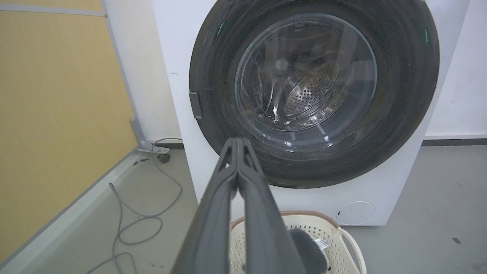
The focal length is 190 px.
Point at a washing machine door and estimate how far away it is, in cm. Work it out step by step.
Pixel: (403, 95)
Edges: (189, 94), (433, 94)
Span in pixels = 433 - 189 = 244 px
True span ≈ 49.0 cm
Depth = focal length * true span / span in pixels = 190 * 49.0 / 244 = 38.2 cm
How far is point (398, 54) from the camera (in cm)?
32.8
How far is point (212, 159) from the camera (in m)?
0.53
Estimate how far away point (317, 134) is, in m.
0.49
